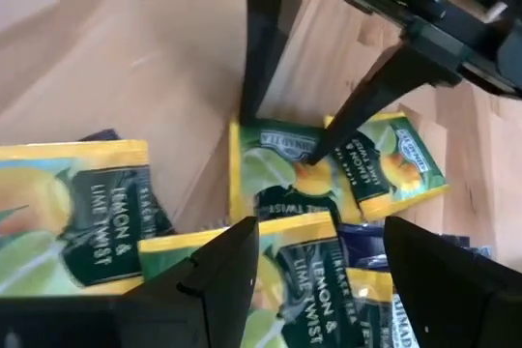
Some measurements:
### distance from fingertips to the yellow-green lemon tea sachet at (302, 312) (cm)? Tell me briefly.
Around 4.0 centimetres to the yellow-green lemon tea sachet at (302, 312).

